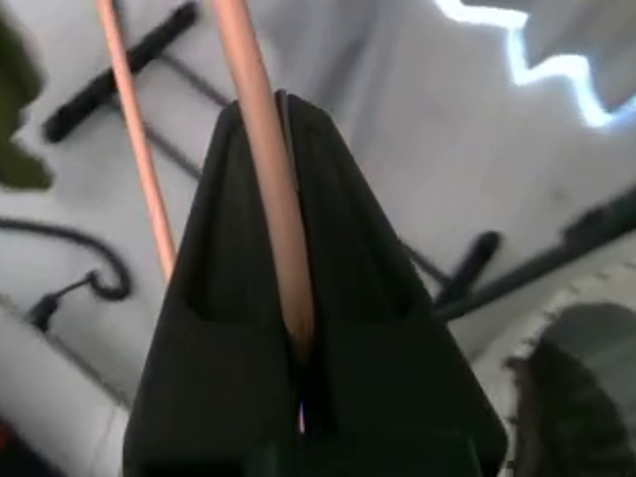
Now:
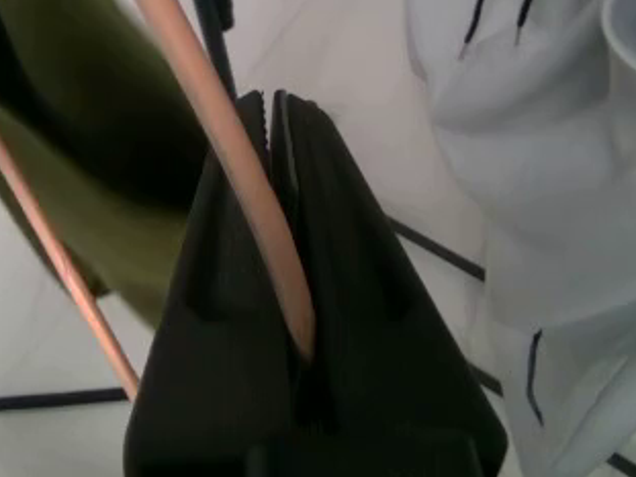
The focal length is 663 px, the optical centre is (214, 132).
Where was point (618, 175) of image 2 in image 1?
out of view
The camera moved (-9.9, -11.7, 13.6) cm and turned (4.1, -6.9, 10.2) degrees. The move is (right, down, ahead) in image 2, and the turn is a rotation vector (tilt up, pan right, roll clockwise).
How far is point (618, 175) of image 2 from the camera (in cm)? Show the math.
In image 1: out of view, so can't triangulate
Depth ≈ 31.5 cm
